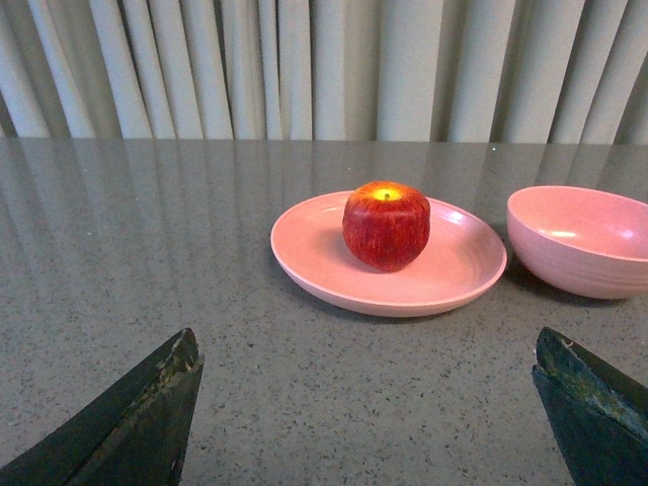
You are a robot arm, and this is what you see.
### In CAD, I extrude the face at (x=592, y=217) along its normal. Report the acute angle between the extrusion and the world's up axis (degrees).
69 deg

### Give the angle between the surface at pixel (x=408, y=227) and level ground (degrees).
78 deg

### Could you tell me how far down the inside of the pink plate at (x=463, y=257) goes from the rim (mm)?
23 mm

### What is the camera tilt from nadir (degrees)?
62 deg

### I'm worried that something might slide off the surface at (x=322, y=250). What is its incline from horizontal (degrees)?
5 deg

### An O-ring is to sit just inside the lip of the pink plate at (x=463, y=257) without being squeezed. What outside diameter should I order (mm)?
184 mm

